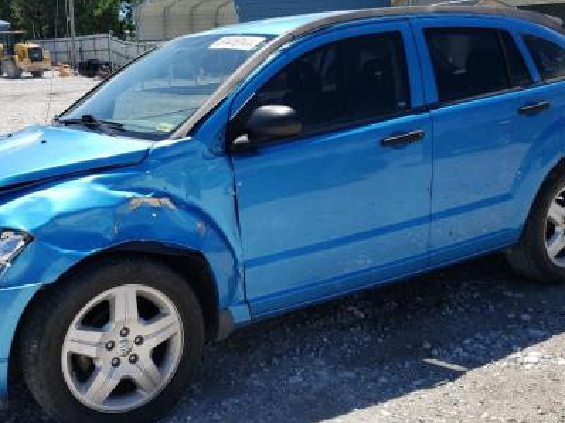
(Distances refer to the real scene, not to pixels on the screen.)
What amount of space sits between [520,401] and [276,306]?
121 centimetres

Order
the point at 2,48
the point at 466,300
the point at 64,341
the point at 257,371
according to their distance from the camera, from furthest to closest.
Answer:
1. the point at 2,48
2. the point at 466,300
3. the point at 257,371
4. the point at 64,341

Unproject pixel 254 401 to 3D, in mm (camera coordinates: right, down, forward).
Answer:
(-135, 903, 3632)

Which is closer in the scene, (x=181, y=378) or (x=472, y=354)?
(x=181, y=378)

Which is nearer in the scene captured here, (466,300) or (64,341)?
(64,341)

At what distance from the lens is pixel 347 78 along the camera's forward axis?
4.02 meters

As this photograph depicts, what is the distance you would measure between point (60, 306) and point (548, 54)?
3.46 m

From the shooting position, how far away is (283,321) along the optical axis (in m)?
4.55

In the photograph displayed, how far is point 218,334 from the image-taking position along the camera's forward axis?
3638 millimetres

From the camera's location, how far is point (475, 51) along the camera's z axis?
4.56 m

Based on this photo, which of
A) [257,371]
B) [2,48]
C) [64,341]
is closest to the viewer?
[64,341]

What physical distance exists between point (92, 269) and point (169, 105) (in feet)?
3.67

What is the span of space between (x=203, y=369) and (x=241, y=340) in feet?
1.38

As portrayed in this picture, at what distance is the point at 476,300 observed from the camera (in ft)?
16.0

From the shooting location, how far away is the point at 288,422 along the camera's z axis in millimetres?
3446

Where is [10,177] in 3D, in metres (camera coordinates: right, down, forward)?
(-1.15, -0.14, 3.16)

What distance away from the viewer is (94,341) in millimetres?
3178

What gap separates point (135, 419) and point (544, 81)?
125 inches

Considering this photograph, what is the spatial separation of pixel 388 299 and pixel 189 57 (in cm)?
195

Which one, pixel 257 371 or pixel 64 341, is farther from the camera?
pixel 257 371

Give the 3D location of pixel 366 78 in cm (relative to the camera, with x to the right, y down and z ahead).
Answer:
(44, -70, 408)

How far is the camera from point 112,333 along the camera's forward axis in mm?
3229

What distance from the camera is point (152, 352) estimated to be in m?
3.44
